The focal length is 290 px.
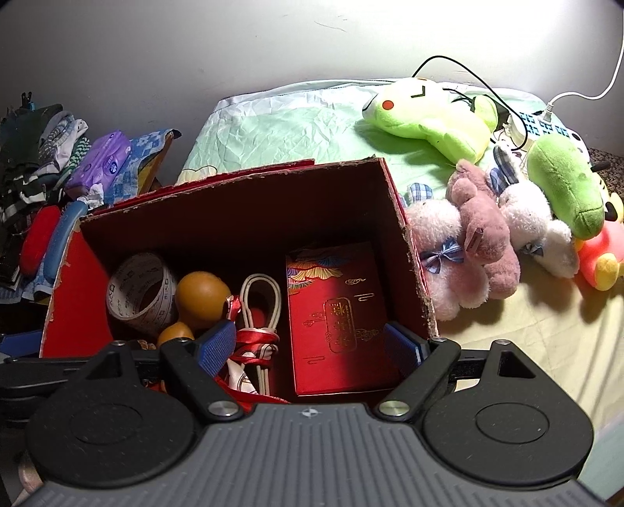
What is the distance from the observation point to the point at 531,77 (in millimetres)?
442

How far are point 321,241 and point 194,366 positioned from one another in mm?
216

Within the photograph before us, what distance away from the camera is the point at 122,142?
0.49 m

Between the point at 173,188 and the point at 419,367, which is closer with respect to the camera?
the point at 419,367

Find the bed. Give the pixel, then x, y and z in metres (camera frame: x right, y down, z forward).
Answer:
(527, 344), at (0.223, 0.096, 0.228)

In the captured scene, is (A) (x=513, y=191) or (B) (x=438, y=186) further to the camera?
(B) (x=438, y=186)

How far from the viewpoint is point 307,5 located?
397 mm

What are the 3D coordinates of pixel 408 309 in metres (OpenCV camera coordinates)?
(0.061, 0.037, 0.174)

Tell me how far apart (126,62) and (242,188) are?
58.4 cm

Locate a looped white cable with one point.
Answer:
[260, 300]

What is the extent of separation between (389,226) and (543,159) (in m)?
0.21

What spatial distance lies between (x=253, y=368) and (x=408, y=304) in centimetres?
13.5

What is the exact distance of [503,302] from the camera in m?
0.26

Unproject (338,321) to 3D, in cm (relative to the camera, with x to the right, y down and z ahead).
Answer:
(2.1, 5.6, 22.9)

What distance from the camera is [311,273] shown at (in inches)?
10.04

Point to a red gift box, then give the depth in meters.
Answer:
(335, 315), 0.232 meters

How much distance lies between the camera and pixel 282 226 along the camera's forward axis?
0.26 m

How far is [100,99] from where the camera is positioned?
521mm

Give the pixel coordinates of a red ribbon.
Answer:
(255, 339)

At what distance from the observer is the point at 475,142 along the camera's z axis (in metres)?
0.32
